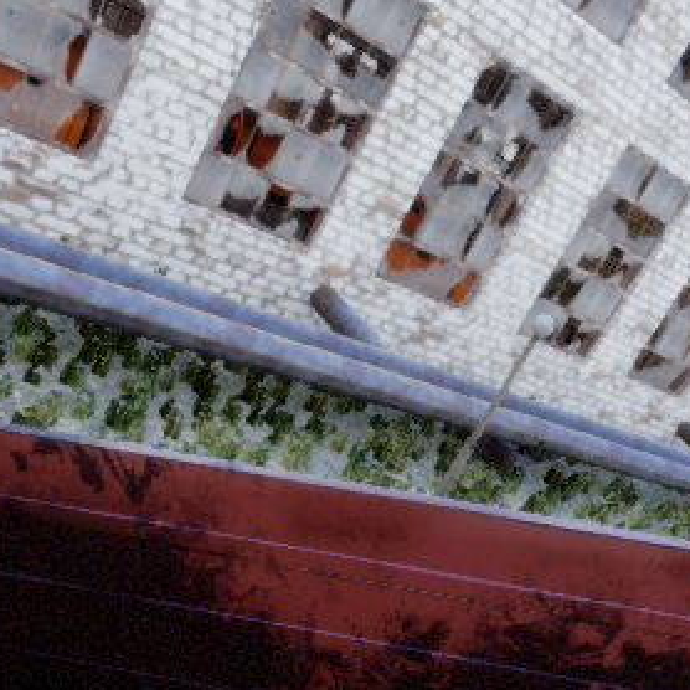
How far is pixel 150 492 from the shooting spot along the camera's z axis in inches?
113

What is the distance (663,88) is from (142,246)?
12.0m

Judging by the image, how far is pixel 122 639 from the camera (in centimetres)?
301

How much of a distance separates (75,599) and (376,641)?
1138 millimetres

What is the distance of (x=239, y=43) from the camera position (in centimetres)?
1379

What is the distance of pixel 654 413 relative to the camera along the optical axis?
23224 mm

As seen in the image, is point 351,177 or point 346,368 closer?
point 346,368

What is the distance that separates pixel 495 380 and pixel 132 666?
1758 centimetres

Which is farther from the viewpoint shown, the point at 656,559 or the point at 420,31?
the point at 420,31

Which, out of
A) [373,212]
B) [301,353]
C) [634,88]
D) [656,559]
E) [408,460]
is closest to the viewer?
[656,559]

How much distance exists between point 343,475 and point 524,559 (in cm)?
880

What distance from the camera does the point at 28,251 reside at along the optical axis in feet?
34.9

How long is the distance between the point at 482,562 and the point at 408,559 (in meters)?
0.26

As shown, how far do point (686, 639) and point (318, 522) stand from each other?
4.38ft

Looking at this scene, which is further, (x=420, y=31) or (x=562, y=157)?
(x=562, y=157)

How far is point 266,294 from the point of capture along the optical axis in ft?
53.3

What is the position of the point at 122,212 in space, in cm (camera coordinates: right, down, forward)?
(-394, -236, 1435)

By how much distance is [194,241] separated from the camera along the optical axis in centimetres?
1513

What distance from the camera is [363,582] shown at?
2.82m

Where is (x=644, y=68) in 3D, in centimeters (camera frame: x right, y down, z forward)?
(662, -608, 1738)

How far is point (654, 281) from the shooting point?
67.7 feet

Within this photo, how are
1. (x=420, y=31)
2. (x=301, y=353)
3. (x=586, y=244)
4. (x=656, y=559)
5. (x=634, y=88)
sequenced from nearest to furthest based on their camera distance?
(x=656, y=559), (x=301, y=353), (x=420, y=31), (x=634, y=88), (x=586, y=244)

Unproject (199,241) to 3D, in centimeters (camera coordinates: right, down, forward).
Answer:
(-272, -194, 1518)
